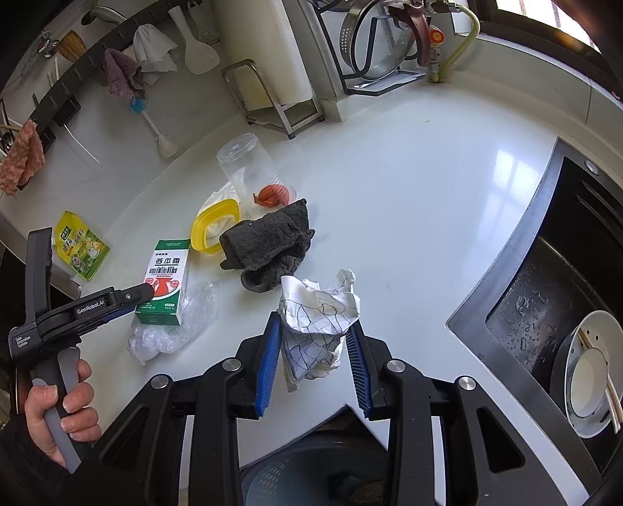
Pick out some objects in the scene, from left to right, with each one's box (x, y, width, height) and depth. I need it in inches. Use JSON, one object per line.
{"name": "clear plastic bag", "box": [127, 282, 89, 83], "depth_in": 8.3}
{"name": "yellow plastic lid", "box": [190, 199, 50, 55], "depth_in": 11.5}
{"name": "clear plastic container", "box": [216, 133, 80, 75], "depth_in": 8.9}
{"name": "dark gray cloth", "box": [220, 199, 95, 94], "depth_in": 9.4}

